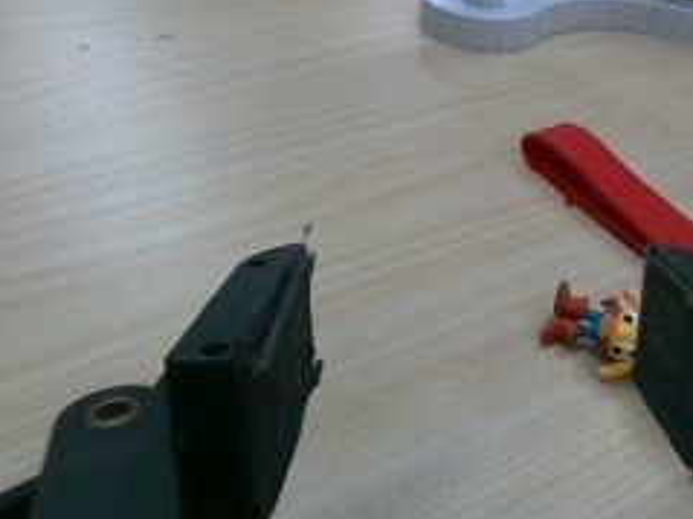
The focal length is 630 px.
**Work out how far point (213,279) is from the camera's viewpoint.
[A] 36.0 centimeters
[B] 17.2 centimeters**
[B]

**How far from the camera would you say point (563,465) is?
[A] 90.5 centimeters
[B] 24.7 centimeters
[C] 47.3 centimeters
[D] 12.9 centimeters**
[D]

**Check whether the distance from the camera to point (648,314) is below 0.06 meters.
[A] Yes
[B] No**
[B]

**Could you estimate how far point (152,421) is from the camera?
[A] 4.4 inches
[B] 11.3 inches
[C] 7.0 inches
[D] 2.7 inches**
[D]

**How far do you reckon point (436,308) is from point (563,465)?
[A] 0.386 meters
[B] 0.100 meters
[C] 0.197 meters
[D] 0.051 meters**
[D]

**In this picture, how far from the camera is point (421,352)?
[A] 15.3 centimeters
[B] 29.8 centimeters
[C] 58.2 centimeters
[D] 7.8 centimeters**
[A]

